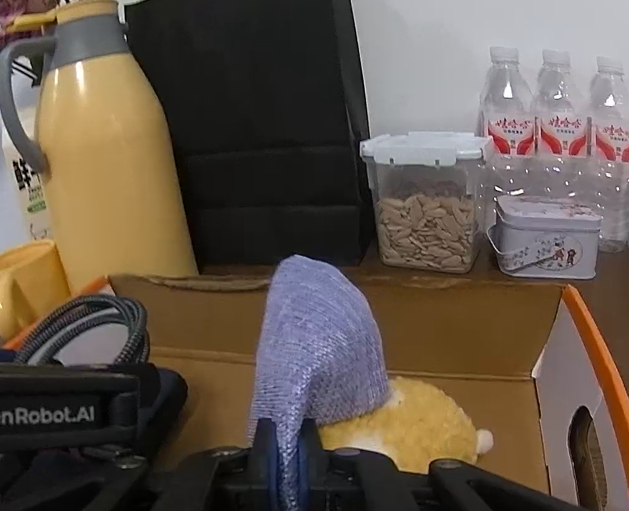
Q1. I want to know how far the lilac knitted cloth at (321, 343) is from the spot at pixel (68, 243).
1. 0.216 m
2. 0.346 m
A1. 2.

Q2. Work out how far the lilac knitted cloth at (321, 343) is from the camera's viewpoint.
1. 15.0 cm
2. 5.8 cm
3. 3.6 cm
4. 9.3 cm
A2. 1.

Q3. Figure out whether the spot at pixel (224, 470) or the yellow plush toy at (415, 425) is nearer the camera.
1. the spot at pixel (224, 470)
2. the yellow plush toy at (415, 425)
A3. 1.

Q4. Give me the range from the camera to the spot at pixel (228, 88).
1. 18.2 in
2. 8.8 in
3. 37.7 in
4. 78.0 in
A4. 1.

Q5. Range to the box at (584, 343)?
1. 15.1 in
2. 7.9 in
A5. 2.

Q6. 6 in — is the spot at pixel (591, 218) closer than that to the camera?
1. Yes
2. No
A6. 2.

